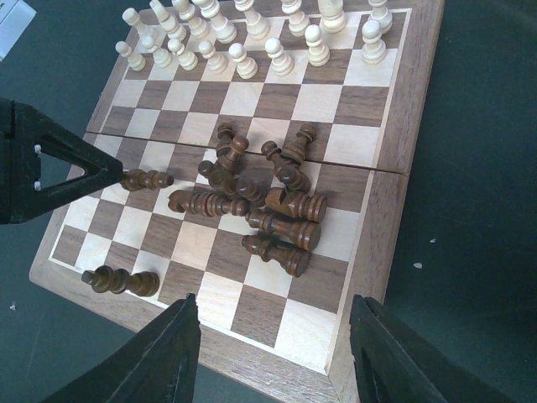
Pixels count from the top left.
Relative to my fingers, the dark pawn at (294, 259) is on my right.
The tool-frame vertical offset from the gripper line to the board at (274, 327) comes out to 3 inches down.
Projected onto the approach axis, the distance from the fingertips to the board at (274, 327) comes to 3 inches.
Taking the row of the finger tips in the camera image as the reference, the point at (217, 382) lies below it.
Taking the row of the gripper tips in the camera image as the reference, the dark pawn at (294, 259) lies above it.
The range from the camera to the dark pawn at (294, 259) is 7 inches.
